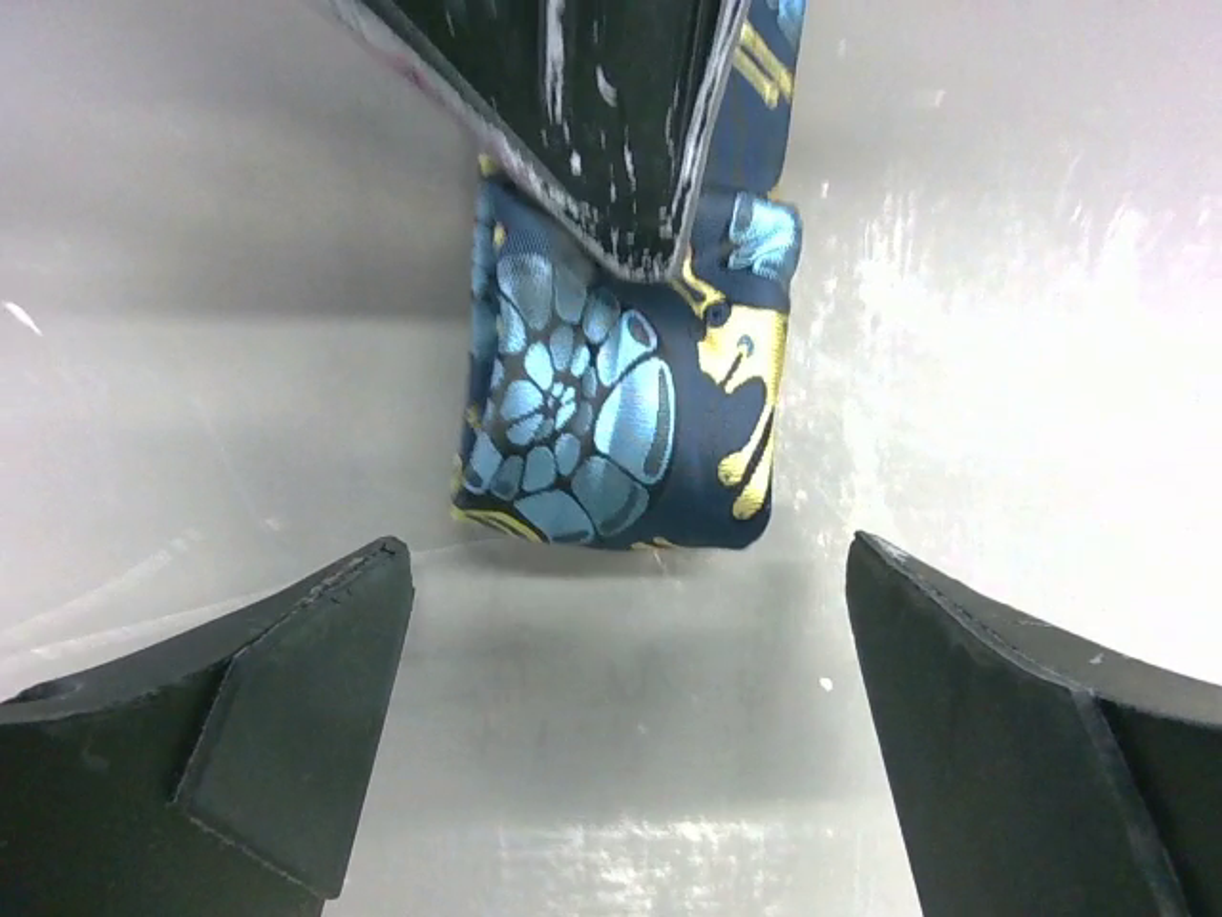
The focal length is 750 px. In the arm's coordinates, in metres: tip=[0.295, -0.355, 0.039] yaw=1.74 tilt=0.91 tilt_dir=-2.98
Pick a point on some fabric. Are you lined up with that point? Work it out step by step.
Fabric: at (621, 425)
Spot straight below the gripper: (625, 555)
Gap right in the image ≈ -0.001 m
Gap up in the image ≈ 0.025 m
Image right, in the arm's axes = (cos(yaw), sin(yaw)) = (cos(1.74), sin(1.74)) = (-0.168, 0.986)
Image up, in the arm's axes = (-sin(yaw), cos(yaw)) = (-0.986, -0.168)
Move = gap right × image right + gap up × image up = -0.001 × (-0.168, 0.986) + 0.025 × (-0.986, -0.168) = (-0.024, -0.005) m
Goal = tip + move = (0.295, -0.355) + (-0.024, -0.005) = (0.271, -0.360) m
Distance to move = √((-0.024)² + (-0.005)²) = 0.025 m
Lined up (within 0.02 m)? 0.025 ≥ 0.02, so no
